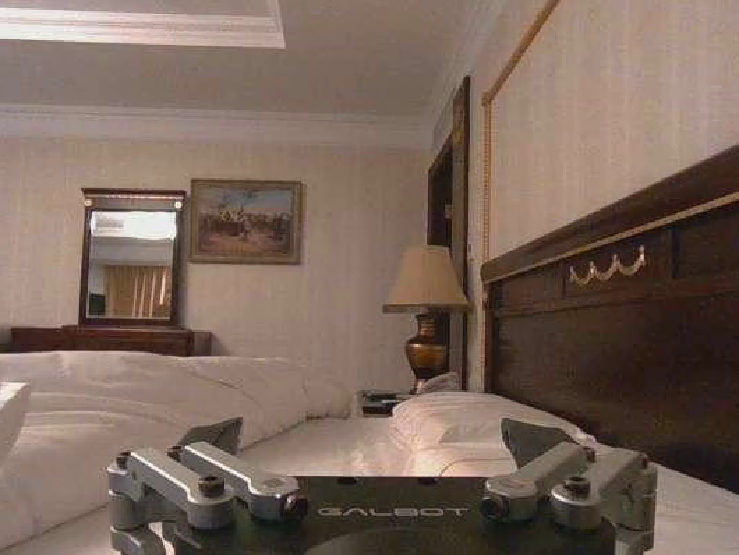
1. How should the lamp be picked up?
Grip its base, not the shade.
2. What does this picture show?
A robot gripper is over a bed with white bedding in a bedroom that has a lit-looking bedside lamp, a mirror and a framed painting.
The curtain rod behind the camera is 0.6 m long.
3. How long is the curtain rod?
0.6 m
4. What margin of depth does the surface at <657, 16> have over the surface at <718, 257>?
0.27 metres
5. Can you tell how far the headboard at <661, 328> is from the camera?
1.01 metres
